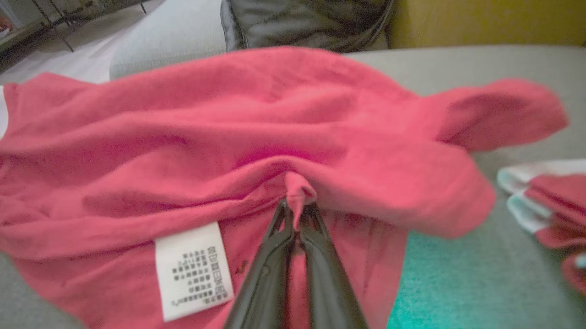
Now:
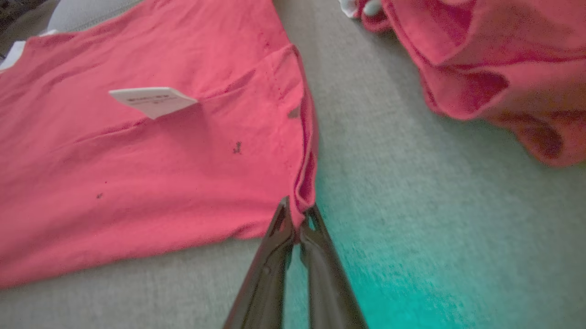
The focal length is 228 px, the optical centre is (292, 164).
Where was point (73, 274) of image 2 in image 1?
out of view
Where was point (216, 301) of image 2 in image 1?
out of view
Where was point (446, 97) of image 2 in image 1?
out of view
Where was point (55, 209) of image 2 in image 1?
out of view
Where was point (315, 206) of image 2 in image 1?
on the gripper
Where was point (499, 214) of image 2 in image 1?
out of view
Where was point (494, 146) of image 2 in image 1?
out of view
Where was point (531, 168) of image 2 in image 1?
out of view
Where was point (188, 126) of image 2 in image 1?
out of view
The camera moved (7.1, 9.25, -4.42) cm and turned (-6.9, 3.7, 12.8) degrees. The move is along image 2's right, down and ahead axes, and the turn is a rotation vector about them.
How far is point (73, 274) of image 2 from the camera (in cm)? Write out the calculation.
In image 1: out of view, so can't triangulate
Depth by eye ≈ 10.5 cm
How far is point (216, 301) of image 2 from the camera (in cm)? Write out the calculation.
In image 1: out of view, so can't triangulate
Depth by eye ≈ 9.2 cm
